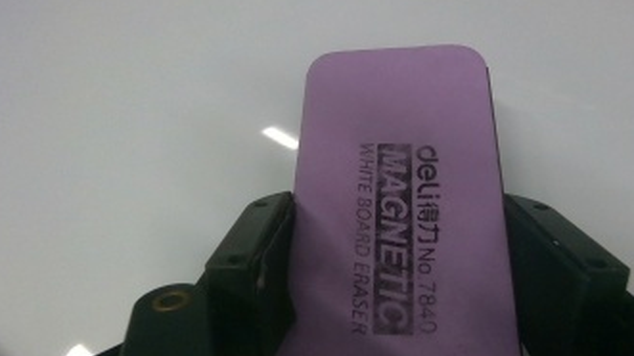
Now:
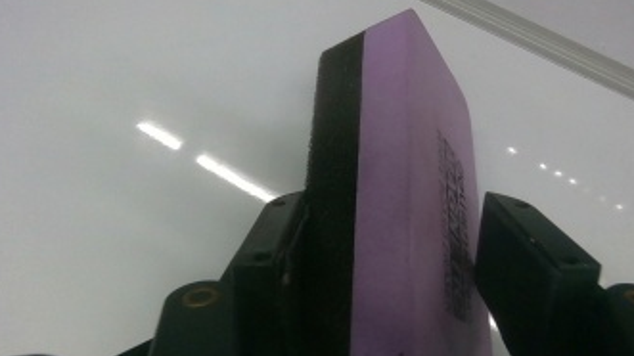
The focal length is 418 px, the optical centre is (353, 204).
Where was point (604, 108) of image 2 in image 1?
out of view
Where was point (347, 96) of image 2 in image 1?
moved
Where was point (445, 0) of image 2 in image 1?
out of view
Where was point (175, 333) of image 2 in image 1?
on the gripper
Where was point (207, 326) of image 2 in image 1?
on the gripper
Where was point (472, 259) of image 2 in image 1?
moved
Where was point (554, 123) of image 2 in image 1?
out of view
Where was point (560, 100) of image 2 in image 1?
out of view
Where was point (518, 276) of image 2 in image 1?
on the gripper
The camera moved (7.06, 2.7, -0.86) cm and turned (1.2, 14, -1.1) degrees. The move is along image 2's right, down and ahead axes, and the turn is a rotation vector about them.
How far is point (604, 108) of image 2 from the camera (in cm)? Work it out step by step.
Same point in image 1: out of view, so can't triangulate
Depth ≈ 18.0 cm
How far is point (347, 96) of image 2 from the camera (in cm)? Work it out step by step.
Same point in image 1: it moved, so can't triangulate
Depth ≈ 10.5 cm
